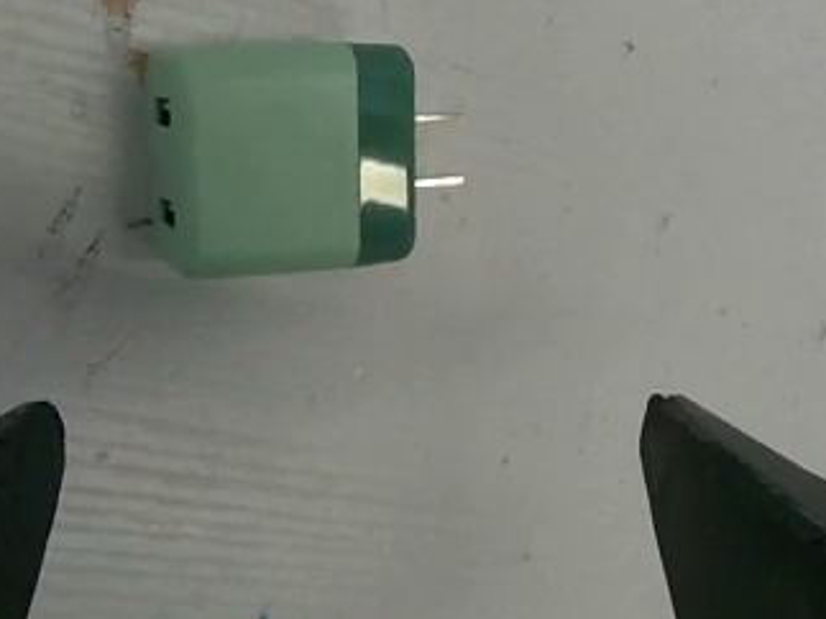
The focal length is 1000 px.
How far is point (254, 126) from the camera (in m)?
0.17
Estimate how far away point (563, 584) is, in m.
0.26
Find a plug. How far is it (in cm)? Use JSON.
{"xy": [282, 141], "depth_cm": 17.2}
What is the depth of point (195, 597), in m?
0.20
